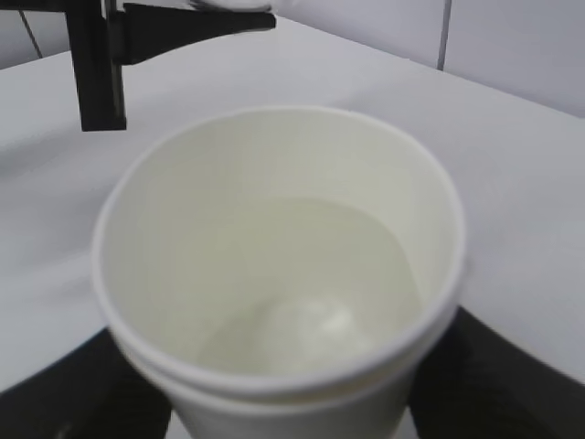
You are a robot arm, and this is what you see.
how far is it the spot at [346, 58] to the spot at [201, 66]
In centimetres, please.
17.3 centimetres
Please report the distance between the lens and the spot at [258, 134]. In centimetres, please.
11.4 centimetres
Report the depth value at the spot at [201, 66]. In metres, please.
0.538 metres
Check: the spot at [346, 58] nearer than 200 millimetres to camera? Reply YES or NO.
NO
